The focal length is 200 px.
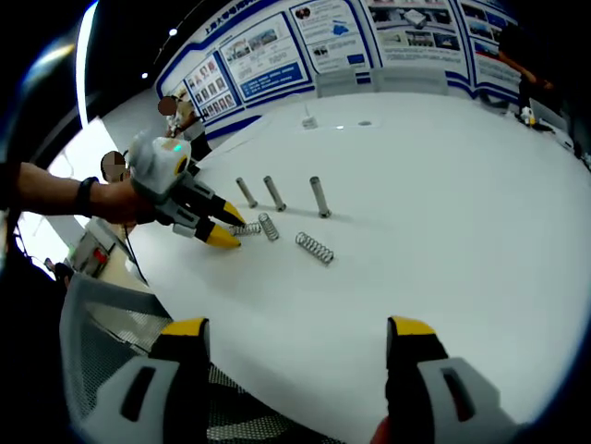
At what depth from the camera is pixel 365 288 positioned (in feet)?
0.567

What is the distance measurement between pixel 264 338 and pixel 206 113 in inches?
154.52

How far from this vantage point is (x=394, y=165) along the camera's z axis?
290 mm

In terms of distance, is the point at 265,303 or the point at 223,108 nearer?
the point at 265,303

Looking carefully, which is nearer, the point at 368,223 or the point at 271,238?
the point at 368,223

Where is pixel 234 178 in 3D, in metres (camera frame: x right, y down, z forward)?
(-0.161, -0.124, 0.450)

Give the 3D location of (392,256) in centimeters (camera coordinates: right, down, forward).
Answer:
(9.7, 2.9, 18.4)

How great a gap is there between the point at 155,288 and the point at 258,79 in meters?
2.758

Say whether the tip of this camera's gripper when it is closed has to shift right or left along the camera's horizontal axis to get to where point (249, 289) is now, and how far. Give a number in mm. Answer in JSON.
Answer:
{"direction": "left", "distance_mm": 61}

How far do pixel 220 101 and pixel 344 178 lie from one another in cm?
332.7

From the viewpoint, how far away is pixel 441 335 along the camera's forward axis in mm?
113

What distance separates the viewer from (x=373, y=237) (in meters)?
0.209

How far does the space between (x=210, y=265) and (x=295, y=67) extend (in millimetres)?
2439

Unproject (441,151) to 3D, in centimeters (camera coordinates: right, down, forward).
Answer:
(27.6, -15.1, 27.9)

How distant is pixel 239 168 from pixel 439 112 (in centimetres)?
66.1

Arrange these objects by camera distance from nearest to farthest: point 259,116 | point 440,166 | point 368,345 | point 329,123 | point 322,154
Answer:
point 368,345 → point 440,166 → point 322,154 → point 329,123 → point 259,116

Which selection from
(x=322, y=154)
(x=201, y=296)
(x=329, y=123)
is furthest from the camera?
(x=329, y=123)

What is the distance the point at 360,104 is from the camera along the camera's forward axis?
0.629m

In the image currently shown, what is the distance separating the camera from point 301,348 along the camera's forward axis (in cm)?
15.1

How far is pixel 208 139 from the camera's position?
343.0cm

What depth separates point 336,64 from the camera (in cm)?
150.4

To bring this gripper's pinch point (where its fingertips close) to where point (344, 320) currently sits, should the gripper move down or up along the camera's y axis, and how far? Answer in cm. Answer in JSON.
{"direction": "down", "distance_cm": 2.0}

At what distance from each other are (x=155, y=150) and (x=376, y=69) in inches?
42.57

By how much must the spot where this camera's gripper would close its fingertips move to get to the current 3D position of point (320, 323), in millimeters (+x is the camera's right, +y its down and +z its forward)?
(16, 24, 37)

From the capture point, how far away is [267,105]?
2.322m

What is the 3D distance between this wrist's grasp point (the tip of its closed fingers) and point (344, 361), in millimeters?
59

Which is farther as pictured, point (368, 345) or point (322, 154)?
point (322, 154)
